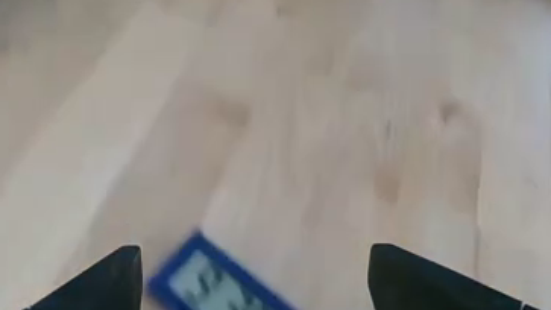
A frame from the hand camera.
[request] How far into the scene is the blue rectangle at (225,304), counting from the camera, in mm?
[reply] 209 millimeters
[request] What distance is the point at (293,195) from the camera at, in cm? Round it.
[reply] 26 centimeters
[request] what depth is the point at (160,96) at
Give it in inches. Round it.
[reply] 11 inches
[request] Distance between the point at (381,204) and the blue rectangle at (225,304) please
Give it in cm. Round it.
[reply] 11 centimeters
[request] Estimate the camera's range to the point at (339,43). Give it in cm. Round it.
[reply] 35 centimeters
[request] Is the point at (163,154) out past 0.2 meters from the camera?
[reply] yep
